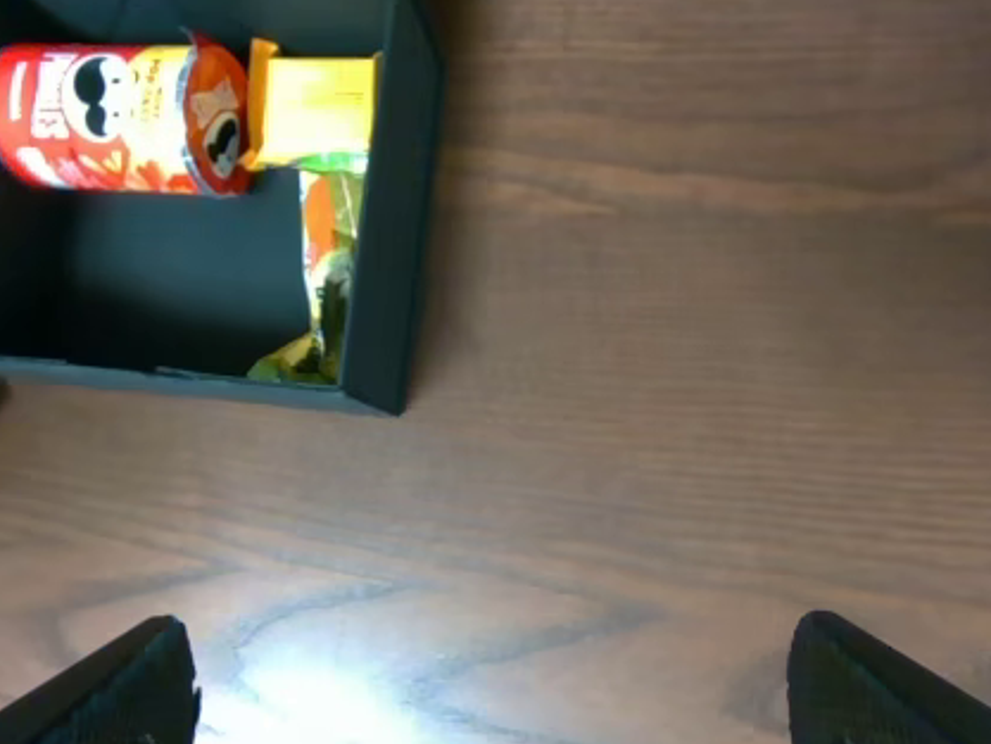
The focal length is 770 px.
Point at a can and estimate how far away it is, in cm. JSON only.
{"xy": [110, 117], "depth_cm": 33.1}
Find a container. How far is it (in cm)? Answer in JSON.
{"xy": [93, 288], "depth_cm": 39.6}
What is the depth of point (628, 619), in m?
0.334
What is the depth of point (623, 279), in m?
0.357
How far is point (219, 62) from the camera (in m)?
0.350
